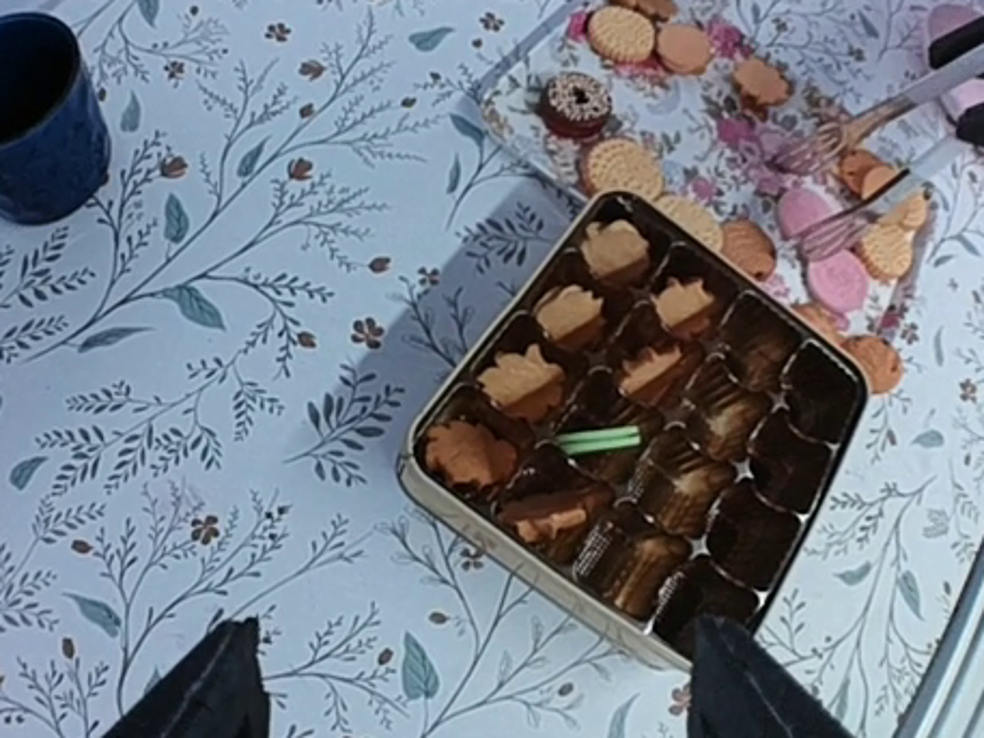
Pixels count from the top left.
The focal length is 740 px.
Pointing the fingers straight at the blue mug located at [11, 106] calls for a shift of 264 millimeters left and 30 millimeters up.
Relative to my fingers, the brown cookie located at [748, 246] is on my right.
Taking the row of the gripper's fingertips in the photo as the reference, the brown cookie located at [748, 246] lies above it.
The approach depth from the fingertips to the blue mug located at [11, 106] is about 297 millimeters.
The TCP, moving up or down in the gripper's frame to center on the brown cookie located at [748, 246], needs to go 71 millimeters down.
